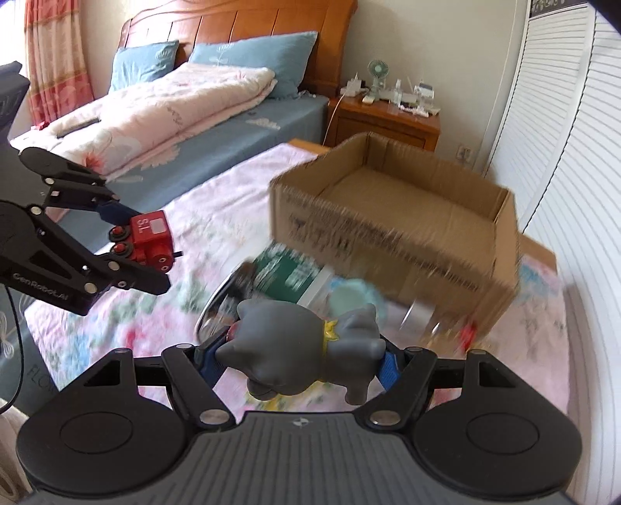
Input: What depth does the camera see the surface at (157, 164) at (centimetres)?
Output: Roughly 64.3 centimetres
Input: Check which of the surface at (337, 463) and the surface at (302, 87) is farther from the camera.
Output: The surface at (302, 87)
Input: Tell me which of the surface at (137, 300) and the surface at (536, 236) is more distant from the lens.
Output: The surface at (536, 236)
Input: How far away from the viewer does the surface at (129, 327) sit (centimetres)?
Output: Roughly 23.7 centimetres
